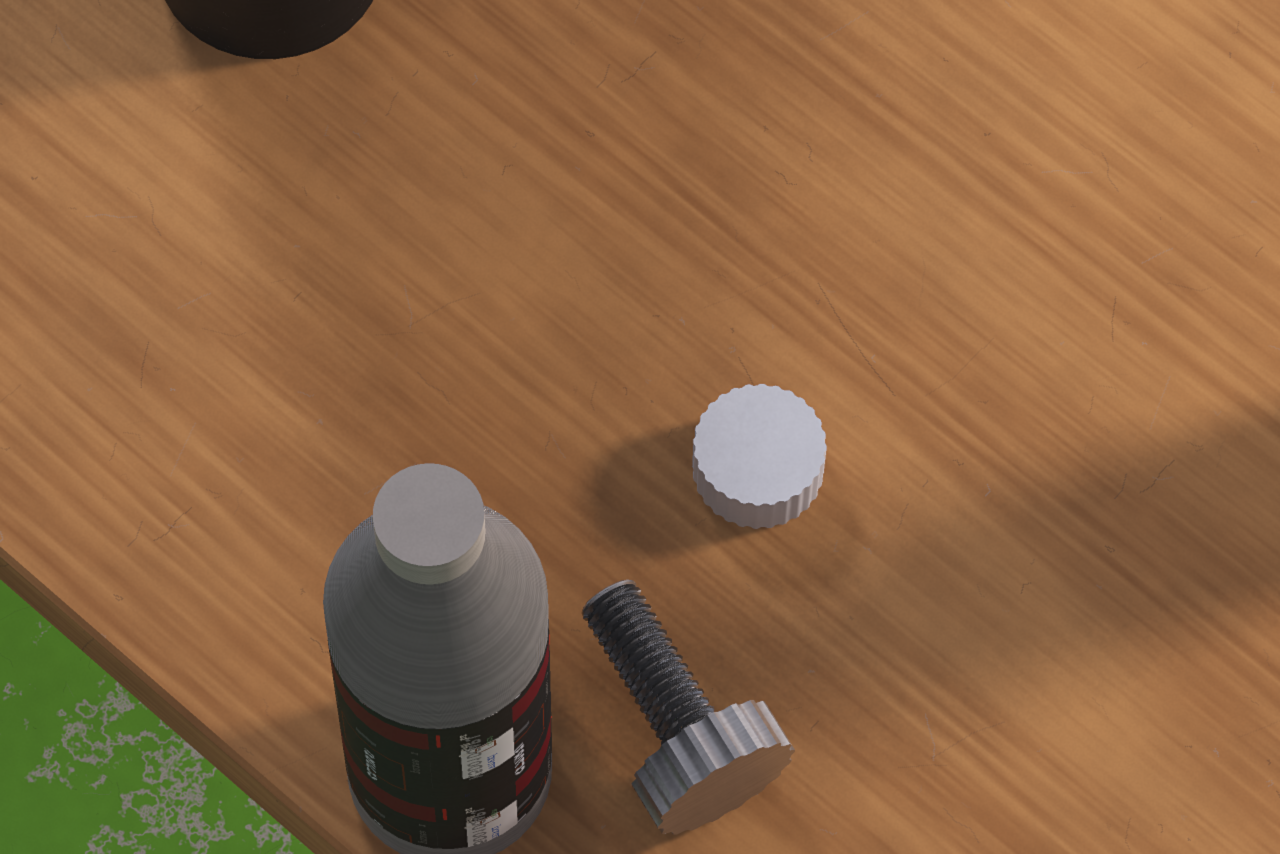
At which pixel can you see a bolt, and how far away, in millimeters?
(692,735), 1371 millimeters

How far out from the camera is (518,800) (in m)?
1.376

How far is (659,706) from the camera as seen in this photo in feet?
4.570

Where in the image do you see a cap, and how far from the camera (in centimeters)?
[759,456], 143.9 centimeters

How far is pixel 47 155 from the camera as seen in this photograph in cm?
150.2

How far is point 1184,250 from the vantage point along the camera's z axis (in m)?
1.491

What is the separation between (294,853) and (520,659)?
36.48 inches

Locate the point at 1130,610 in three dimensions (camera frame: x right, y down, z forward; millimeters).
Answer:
(154, 57, 1439)

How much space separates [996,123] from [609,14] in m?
0.133

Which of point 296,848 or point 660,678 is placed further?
point 296,848

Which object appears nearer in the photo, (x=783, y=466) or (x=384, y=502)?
(x=384, y=502)

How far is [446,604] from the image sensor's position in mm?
1253

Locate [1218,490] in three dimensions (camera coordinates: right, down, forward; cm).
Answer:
(18.3, 2.0, 145.7)

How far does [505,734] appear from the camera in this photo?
131.8cm

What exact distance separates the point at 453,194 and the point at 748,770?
23.1 cm

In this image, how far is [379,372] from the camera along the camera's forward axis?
147.1 cm

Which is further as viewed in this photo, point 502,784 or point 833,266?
point 833,266

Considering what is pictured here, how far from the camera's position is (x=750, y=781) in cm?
139.5

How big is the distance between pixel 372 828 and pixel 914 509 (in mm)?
200
